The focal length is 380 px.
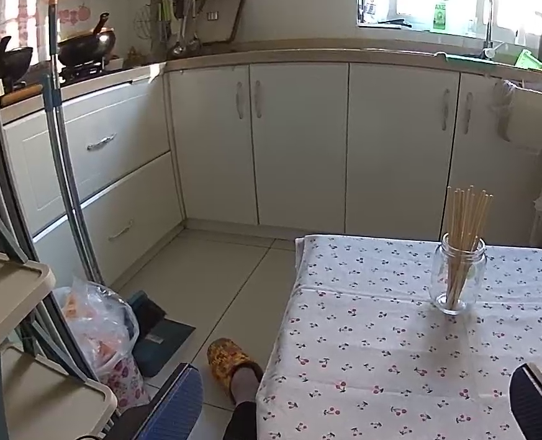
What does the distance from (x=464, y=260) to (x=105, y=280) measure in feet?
3.96

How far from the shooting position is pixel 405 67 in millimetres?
1140

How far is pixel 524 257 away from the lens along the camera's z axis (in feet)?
2.15

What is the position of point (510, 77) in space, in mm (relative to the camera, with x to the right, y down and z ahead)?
(738, -487, 999)

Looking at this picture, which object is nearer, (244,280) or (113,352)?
(113,352)

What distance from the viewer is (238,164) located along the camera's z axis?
154.0 cm

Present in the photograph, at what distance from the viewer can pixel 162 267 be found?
1546 mm

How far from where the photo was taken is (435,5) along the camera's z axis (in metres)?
1.45

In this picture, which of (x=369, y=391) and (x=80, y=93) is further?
(x=80, y=93)

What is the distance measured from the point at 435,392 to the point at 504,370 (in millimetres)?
114

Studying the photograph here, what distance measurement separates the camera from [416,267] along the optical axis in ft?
2.20

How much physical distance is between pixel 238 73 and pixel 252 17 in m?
0.61

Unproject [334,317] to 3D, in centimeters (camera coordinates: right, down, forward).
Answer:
(9.5, 14.9, 56.7)

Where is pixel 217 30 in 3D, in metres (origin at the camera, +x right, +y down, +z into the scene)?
(-0.301, -0.927, 1.719)

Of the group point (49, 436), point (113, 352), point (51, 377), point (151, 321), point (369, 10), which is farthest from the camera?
point (369, 10)

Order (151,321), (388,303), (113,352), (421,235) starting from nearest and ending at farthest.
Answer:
(388,303) → (113,352) → (151,321) → (421,235)

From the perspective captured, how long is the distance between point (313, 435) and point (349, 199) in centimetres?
113.1

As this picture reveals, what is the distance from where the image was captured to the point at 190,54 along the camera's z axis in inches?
67.39

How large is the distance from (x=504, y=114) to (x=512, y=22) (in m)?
0.81

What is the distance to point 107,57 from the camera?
139.2 centimetres

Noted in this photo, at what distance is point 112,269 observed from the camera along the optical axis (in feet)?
4.36

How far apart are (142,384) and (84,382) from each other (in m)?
0.56

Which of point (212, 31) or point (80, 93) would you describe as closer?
point (80, 93)
